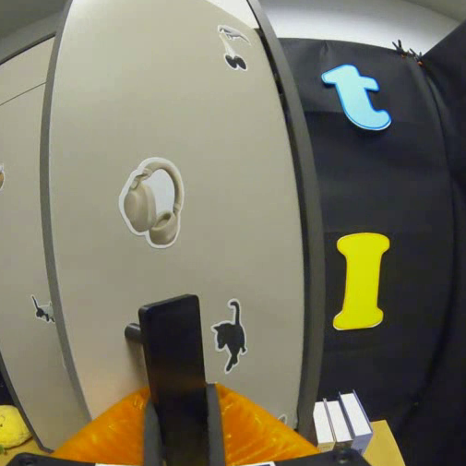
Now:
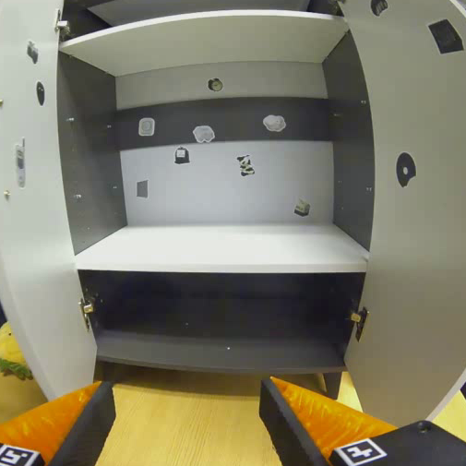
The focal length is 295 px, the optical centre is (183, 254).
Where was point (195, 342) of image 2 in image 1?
hidden
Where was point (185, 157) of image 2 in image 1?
hidden
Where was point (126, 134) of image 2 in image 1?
hidden
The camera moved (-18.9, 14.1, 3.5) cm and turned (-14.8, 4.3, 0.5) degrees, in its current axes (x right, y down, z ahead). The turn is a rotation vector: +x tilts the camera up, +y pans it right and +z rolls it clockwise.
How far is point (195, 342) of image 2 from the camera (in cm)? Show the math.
Match in image 1: hidden, so can't triangulate
Depth ≈ 53.7 cm
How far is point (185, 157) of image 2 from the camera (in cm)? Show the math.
Match in image 1: hidden, so can't triangulate
Depth ≈ 60.7 cm
